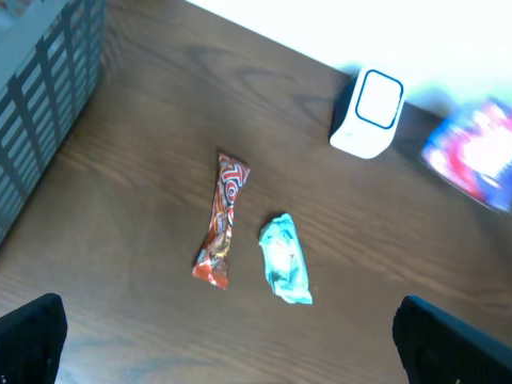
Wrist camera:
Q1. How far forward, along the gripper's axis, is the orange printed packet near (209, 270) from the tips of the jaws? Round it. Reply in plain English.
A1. To be level with the orange printed packet, the gripper must still advance 0.29 metres.

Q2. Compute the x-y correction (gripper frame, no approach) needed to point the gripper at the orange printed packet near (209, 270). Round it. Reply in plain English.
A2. In the tool frame, pointing the fingers straight at the orange printed packet near (209, 270) calls for a shift of 0.02 metres left and 0.22 metres down.

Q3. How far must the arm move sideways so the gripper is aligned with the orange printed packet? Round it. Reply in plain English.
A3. Centering the tool tip on the orange printed packet calls for a sideways translation of 0.02 metres left.

